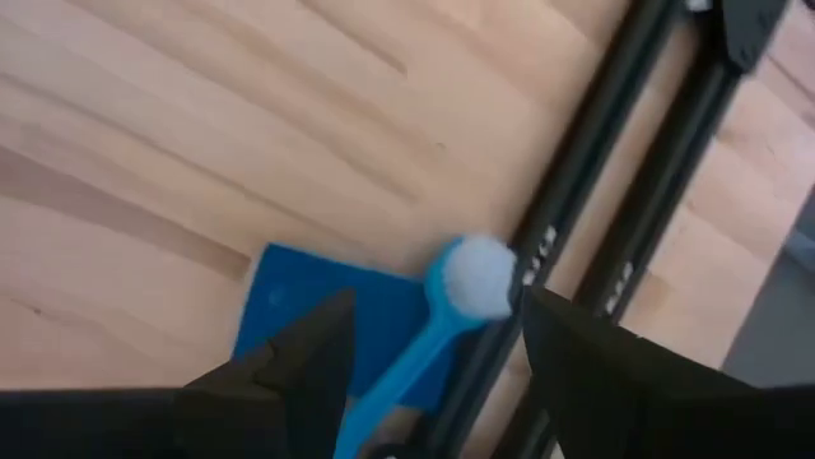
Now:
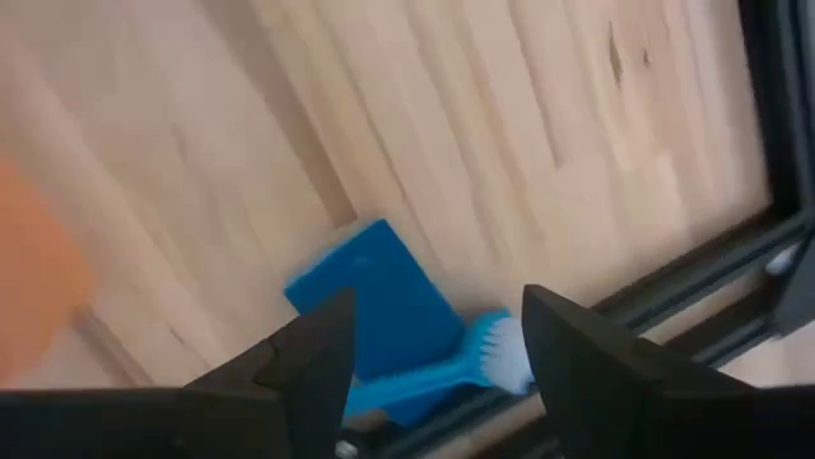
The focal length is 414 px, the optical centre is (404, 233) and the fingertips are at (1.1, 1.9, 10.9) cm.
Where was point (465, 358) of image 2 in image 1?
[438, 312]
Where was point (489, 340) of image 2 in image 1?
[449, 279]
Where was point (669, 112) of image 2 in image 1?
out of view
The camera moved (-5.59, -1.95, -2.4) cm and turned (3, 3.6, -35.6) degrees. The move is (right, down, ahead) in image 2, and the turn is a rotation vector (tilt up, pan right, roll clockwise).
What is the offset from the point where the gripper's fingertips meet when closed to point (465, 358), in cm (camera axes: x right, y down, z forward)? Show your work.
Match in image 1: (438, 312)
Lens distortion: small
With the camera's turn undone = (438, 312) rotated by (-3, -3.6, 35.6) degrees = (354, 331)
Parallax in x = 354 - 465 = -111 px
Pixels from centre = 354 - 404 = -50 px
Depth = (focal length · move right - pixels from centre · move ahead) / parallax = (414 · (-5.59) - (-50) · (-2.4)) / (-111) = (-2314.26 - 120) / (-111) = -2434.26 / (-111) = 21.9 cm
Right of the camera = (x - centre x) · depth / focal length = (465 - 404) · 21.9 / 414 = 3.2 cm
Down from the camera = (y - centre y) · depth / focal length = (358 - 233) · 21.9 / 414 = 6.6 cm
Offset = (right, down, depth) - fingertips = (3.2, 6.6, 21.9) - (1.1, 1.9, 10.9) = (2.1, 4.7, 11.0) cm
Between the fingers? no
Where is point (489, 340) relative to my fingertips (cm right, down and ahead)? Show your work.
Match in image 1: (449, 279)
Lens distortion: small
With the camera's turn undone = (449, 279) rotated by (-3, -3.6, 35.6) degrees = (383, 310)
Parallax in x = 383 - 489 = -106 px
Pixels from centre = 383 - 404 = -21 px
Depth = (focal length · move right - pixels from centre · move ahead) / parallax = (414 · (-5.59) - (-21) · (-2.4)) / (-106) = (-2314.26 - 50.4) / (-106) = -2364.66 / (-106) = 22.3 cm
Right of the camera = (x - centre x) · depth / focal length = (489 - 404) · 22.3 / 414 = 4.6 cm
Down from the camera = (y - centre y) · depth / focal length = (340 - 233) · 22.3 / 414 = 5.8 cm
Offset = (right, down, depth) - fingertips = (4.6, 5.8, 22.3) - (1.1, 1.9, 10.9) = (3.5, 3.9, 11.4) cm
Between the fingers? no
